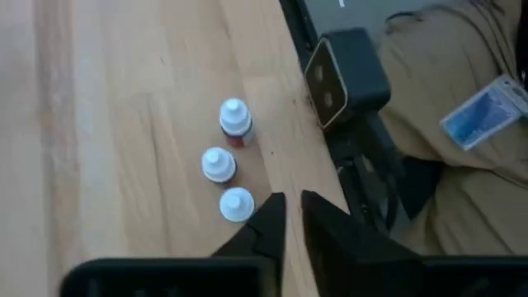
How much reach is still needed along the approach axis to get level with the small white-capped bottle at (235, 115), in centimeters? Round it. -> Still 4cm.
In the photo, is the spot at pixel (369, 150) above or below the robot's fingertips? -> In the photo, the spot at pixel (369, 150) is above the robot's fingertips.
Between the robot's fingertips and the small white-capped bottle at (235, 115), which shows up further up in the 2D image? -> The small white-capped bottle at (235, 115) is further up in the 2D image.
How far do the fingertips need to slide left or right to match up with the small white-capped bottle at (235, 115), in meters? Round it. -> Probably 0.03m left.
